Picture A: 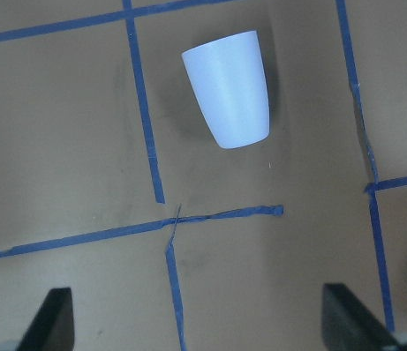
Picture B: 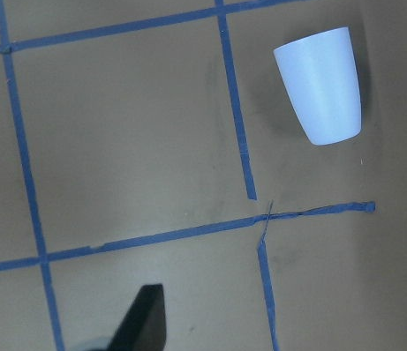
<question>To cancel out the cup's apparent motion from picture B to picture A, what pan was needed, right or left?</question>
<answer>left</answer>
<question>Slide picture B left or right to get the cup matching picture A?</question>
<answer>left</answer>
